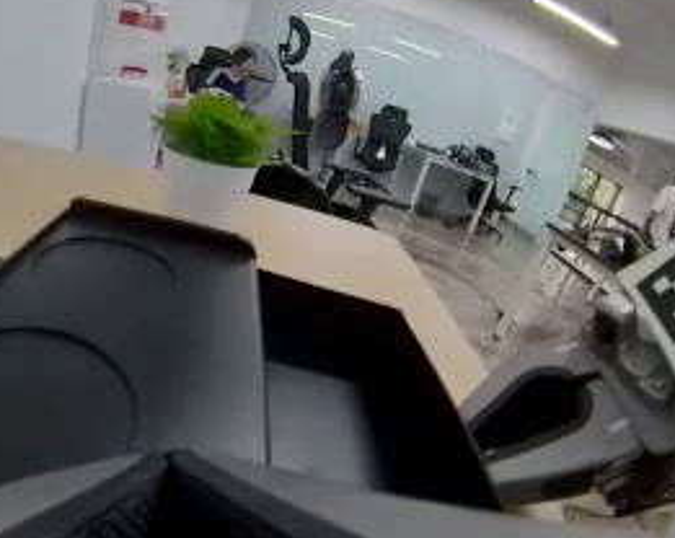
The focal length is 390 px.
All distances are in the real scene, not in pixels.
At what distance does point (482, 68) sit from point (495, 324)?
3.282 metres

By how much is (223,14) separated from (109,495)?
4846 millimetres

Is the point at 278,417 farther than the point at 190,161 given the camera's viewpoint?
No

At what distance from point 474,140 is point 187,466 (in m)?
5.442

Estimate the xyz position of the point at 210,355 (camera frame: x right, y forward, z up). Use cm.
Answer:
(-5.3, 16.3, -3.9)

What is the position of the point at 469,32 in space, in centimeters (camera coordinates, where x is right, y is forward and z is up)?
(172.9, 451.7, 267.8)

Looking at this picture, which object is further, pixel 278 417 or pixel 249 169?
pixel 249 169

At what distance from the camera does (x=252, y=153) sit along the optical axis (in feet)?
1.291

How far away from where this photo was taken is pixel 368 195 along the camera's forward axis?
56.67 inches

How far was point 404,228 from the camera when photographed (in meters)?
4.184

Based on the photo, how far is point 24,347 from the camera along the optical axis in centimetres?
11.2

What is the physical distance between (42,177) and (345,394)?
0.472m

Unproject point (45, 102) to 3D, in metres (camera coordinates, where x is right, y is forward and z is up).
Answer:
(-0.906, 0.969, 0.583)

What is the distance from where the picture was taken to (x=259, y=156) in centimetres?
40.4

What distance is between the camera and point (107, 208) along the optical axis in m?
0.227

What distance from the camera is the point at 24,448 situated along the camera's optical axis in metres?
0.083

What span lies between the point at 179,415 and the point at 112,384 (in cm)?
2.8

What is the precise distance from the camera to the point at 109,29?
116.4 cm

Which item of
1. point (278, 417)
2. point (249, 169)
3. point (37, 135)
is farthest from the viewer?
point (37, 135)

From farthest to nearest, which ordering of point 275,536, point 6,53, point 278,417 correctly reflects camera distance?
point 6,53 → point 278,417 → point 275,536

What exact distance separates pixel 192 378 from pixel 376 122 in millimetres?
4488

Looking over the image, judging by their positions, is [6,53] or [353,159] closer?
[6,53]

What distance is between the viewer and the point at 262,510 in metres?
0.071
